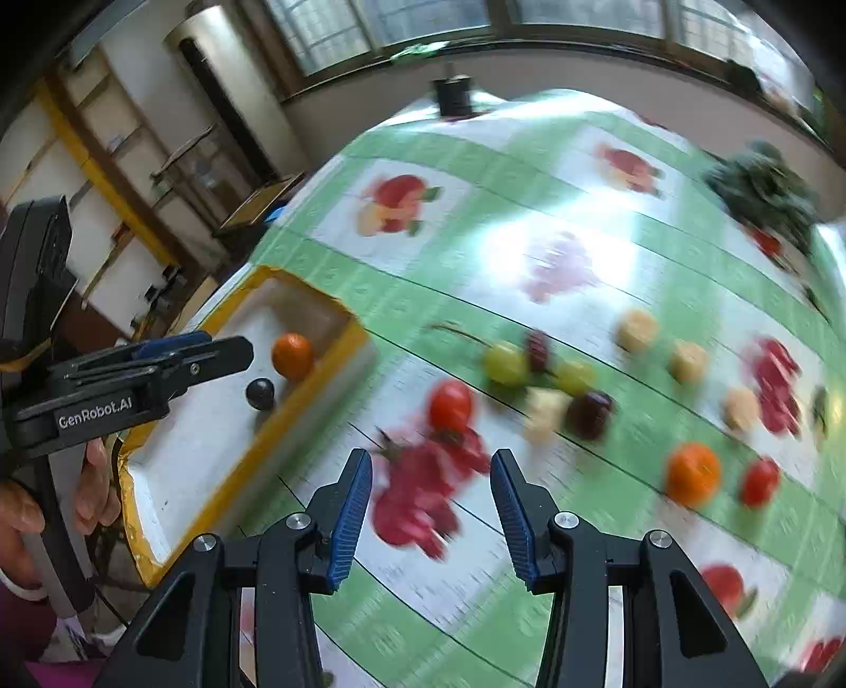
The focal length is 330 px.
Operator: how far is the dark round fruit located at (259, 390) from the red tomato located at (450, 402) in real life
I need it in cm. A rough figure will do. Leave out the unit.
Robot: 16
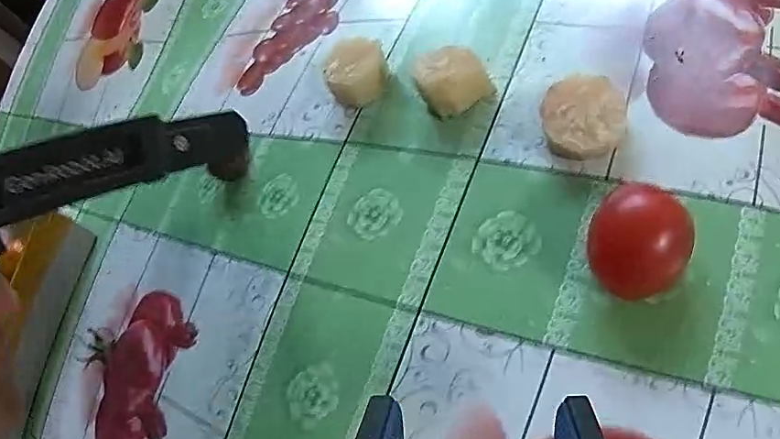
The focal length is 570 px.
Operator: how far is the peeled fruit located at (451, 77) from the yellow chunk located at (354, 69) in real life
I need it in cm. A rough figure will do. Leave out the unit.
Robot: 4
